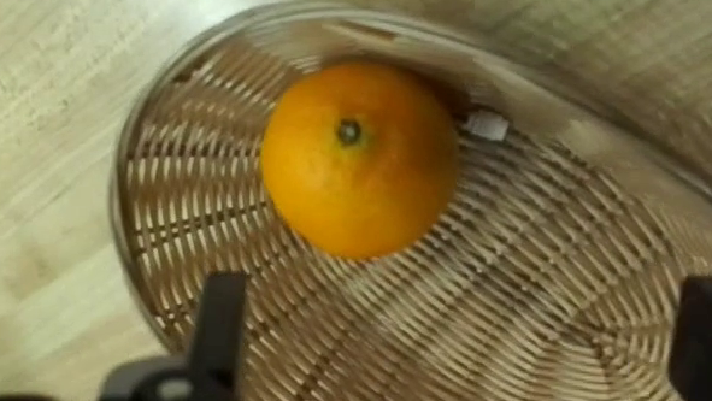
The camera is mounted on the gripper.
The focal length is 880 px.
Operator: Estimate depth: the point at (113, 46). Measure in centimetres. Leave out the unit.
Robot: 31.4
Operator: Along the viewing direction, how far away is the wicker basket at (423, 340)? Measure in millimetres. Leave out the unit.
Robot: 309
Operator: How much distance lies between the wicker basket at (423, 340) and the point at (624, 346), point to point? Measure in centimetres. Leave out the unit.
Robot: 6.7
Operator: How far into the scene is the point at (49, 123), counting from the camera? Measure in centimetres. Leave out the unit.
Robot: 33.9
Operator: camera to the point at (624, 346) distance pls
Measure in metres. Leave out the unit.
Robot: 0.276
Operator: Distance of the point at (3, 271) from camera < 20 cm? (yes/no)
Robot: No.
